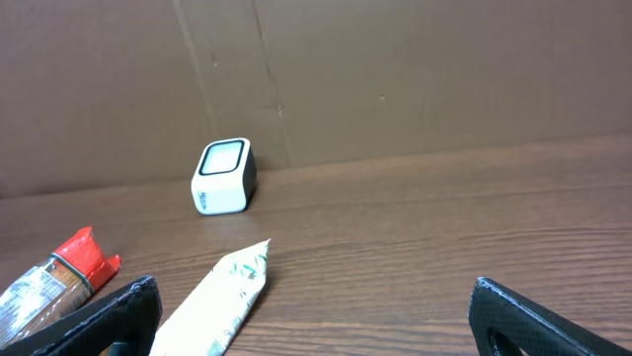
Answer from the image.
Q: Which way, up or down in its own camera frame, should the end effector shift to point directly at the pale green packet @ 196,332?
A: down
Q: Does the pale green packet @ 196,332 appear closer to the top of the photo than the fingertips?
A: no
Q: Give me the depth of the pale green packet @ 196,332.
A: 0.279 m
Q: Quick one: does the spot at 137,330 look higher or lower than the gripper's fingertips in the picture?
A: lower
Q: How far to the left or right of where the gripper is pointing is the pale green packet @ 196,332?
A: 0.104 m left
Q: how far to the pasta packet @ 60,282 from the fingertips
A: 0.407 m
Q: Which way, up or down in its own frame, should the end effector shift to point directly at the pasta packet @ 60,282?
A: down
